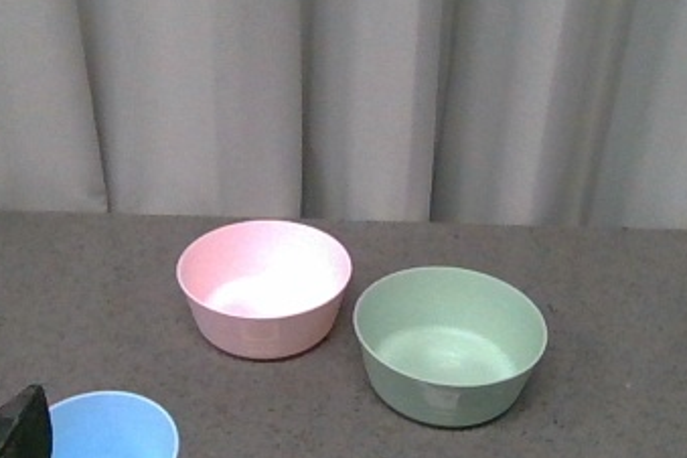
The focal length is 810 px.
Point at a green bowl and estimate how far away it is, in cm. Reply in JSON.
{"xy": [452, 337], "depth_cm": 55.0}
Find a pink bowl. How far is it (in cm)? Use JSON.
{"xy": [264, 282], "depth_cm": 61.1}
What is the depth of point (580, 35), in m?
0.635
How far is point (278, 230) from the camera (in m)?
0.610
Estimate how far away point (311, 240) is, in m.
0.600
